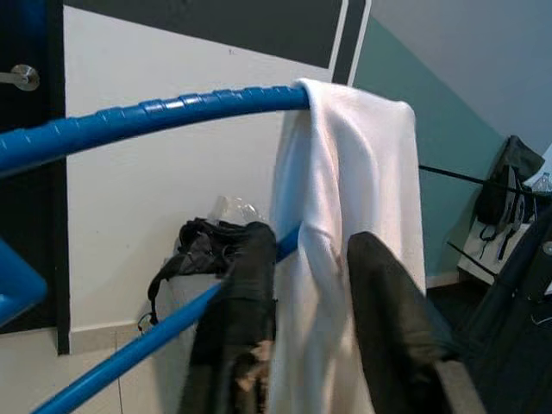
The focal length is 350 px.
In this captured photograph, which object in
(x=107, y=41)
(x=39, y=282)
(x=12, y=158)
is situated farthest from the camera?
(x=107, y=41)

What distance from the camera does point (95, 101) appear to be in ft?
2.886

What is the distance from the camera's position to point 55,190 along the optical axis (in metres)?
0.902

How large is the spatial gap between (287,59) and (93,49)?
0.534 meters

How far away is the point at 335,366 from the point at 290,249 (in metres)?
0.035

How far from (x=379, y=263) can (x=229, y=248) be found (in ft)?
3.154

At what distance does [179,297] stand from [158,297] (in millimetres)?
199

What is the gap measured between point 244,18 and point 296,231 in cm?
101.6

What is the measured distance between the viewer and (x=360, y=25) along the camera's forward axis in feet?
3.685

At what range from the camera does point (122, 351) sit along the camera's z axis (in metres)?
0.148

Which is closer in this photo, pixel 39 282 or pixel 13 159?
pixel 13 159

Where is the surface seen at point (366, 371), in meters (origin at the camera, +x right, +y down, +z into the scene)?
(0.021, 0.039, 0.079)

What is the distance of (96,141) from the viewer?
96 mm

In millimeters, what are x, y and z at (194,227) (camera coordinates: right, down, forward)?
(-246, 77, 1046)

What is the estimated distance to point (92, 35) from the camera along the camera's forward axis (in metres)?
0.835

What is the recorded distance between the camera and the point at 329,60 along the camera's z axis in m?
1.130

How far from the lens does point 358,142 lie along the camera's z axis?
0.363 feet

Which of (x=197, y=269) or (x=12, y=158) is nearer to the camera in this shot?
(x=12, y=158)

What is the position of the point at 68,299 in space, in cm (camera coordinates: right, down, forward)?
(-60.7, 28.7, 100.8)

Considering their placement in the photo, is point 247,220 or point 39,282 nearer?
point 39,282

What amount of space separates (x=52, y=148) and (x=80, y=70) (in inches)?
36.00

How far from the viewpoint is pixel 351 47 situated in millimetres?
1143

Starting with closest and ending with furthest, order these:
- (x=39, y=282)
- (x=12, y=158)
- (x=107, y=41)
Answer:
(x=12, y=158)
(x=39, y=282)
(x=107, y=41)
